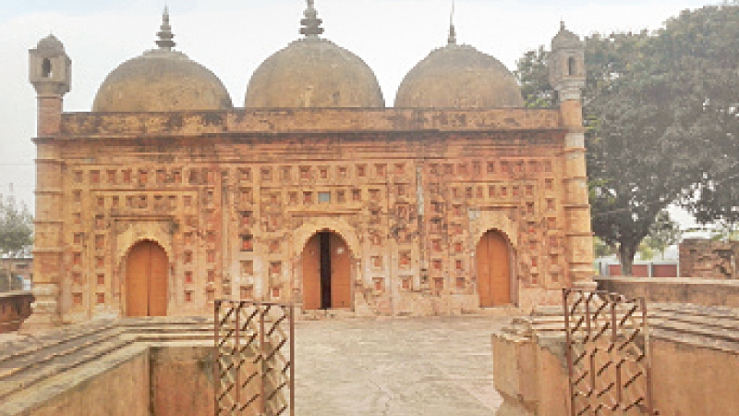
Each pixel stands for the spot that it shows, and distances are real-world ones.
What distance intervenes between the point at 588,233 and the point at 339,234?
598cm

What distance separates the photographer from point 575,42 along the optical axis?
14141mm

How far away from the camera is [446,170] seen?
13.5 m

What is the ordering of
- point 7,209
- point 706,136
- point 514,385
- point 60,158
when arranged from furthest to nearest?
point 7,209 > point 706,136 > point 60,158 > point 514,385

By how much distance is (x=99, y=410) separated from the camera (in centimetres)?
328

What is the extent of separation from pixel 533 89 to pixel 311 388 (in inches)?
613

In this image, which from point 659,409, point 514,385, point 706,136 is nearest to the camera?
point 659,409

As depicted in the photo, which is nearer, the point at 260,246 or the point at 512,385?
the point at 512,385

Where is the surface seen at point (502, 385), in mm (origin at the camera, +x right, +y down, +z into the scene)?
(1290, 1709, 5316)

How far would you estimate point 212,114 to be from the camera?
1309 centimetres

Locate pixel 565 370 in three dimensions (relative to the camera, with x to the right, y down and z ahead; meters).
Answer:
(1.65, 1.36, 4.62)

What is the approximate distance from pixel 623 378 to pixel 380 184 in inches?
365

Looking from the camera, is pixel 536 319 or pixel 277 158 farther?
pixel 277 158

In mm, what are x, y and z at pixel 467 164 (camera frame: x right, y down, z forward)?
(2424, -1081, 13555)

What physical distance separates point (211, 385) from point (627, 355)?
3182mm

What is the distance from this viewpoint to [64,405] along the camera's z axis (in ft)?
9.44

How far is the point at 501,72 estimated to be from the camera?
15250 mm

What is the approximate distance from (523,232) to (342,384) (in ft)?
26.4

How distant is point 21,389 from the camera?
2891mm

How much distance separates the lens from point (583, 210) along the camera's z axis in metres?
13.4

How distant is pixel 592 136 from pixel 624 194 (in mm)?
2102

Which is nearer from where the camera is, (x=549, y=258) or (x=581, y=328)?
(x=581, y=328)

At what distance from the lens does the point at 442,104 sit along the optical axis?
48.3ft
